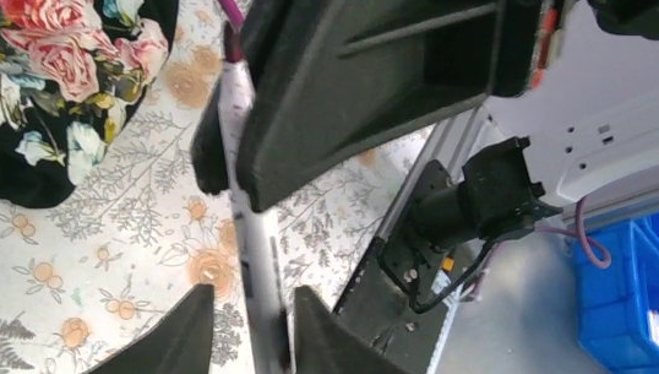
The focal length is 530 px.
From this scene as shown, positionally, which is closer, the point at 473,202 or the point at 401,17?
the point at 401,17

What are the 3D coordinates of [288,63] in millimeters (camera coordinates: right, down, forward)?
(-8, -24, 106)

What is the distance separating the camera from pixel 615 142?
0.464m

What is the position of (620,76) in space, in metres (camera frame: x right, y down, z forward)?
(0.380, -0.144, 0.759)

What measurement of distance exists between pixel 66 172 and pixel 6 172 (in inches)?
1.43

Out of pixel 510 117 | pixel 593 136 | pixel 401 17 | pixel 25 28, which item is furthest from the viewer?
pixel 510 117

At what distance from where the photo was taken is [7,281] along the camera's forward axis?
299 mm

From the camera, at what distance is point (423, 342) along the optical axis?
21.40 inches

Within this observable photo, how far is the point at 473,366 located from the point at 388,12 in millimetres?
545

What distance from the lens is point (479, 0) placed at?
13.8 centimetres

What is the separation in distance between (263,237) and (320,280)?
1.256 ft

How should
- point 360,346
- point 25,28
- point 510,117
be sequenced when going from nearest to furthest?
point 360,346
point 25,28
point 510,117

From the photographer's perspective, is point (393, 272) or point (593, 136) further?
point (393, 272)

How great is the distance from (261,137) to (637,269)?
82.1cm

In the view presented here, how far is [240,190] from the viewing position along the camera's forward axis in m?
0.103

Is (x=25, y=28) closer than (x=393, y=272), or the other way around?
(x=25, y=28)

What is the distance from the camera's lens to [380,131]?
0.131 m

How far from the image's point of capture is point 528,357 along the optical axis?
2.225 ft

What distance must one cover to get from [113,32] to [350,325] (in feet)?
1.063

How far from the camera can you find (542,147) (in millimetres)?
502

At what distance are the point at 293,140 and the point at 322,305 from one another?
0.127 feet

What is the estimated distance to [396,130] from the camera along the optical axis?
13.4 cm

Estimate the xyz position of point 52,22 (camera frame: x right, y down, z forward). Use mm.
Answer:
(-204, -121, 371)
